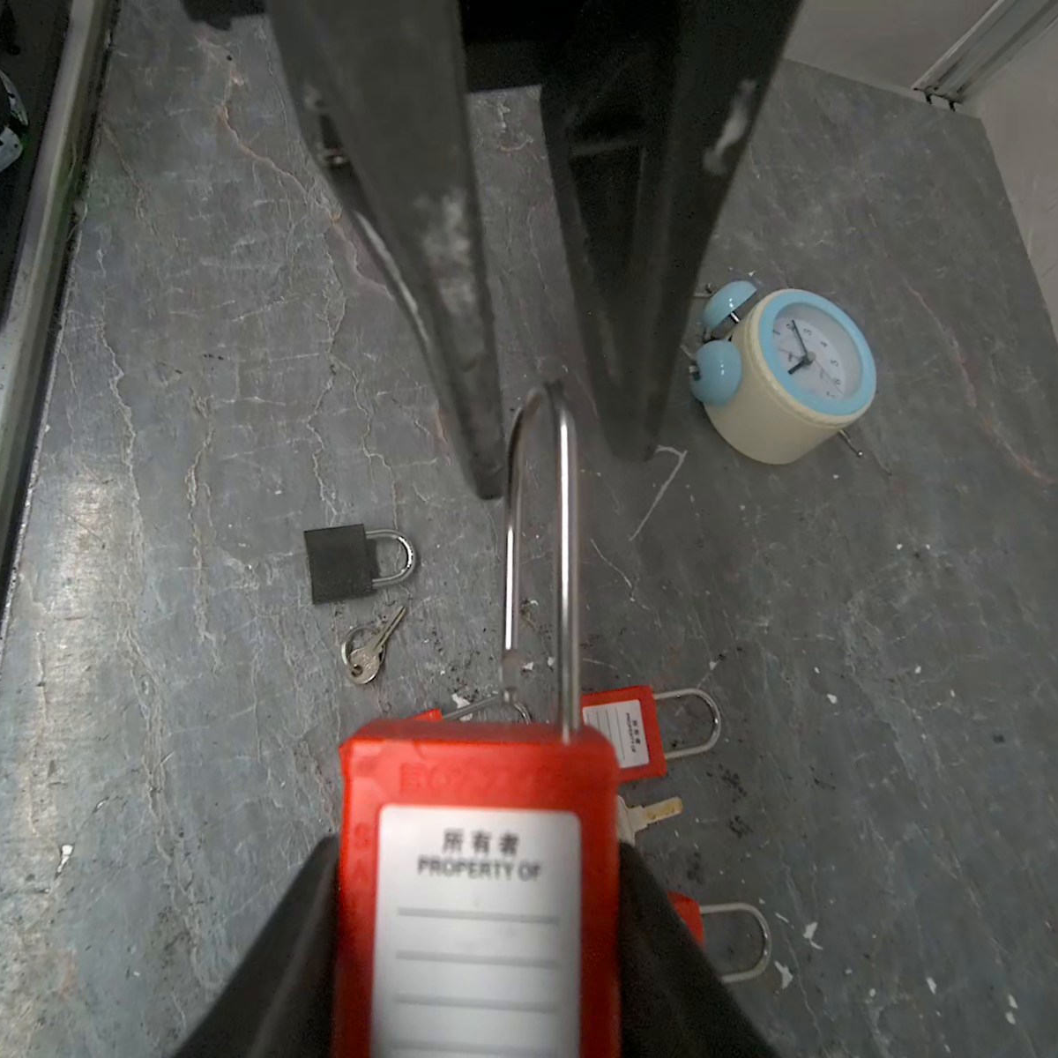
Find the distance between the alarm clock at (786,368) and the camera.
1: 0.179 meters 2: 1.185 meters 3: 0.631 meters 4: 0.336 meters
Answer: 4
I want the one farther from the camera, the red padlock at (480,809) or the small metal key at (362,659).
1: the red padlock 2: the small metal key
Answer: 2
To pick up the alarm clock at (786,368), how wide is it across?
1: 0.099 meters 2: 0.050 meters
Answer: 1
